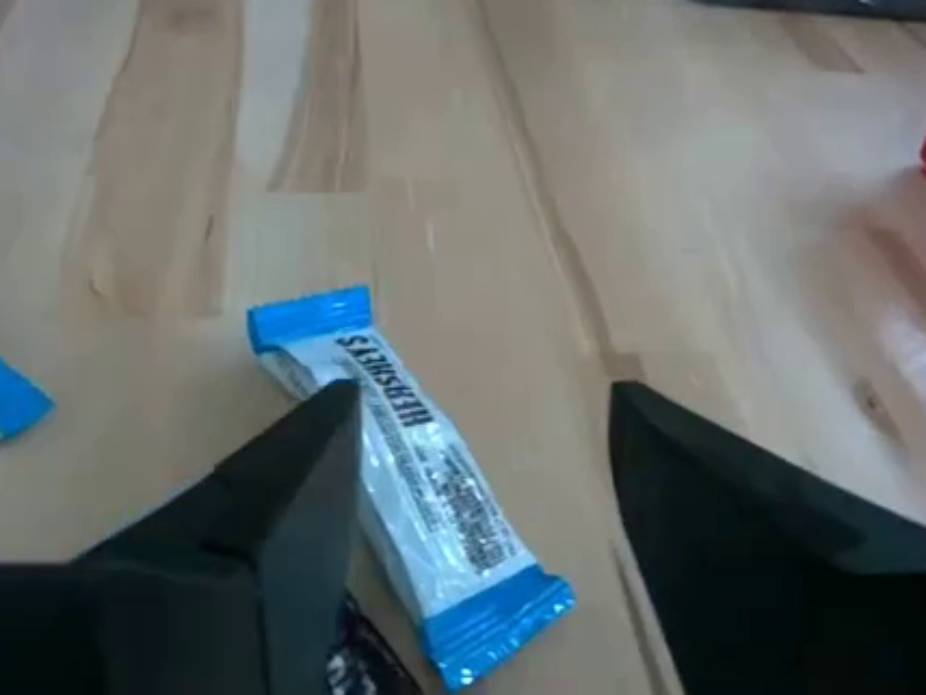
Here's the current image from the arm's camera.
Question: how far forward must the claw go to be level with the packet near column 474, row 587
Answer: 1.1 cm.

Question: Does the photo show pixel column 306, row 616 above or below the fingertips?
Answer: Below.

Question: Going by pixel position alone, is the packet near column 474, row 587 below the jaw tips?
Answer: Yes.

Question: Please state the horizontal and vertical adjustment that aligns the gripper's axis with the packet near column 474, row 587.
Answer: Left 0.3 cm, down 4.3 cm.

